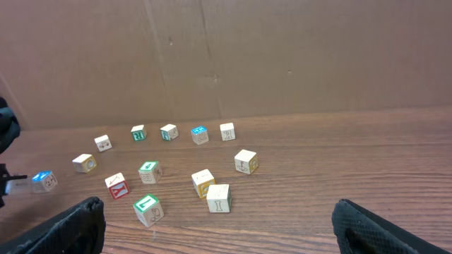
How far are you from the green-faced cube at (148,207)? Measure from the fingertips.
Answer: approx. 27.0 centimeters
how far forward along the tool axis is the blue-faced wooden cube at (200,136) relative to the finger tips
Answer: approx. 39.8 centimeters
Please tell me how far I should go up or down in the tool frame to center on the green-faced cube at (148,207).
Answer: 17.1 centimeters down
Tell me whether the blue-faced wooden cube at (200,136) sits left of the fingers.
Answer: yes
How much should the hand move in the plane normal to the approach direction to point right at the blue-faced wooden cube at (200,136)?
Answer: 5.8 centimeters left; 17.0 centimeters down
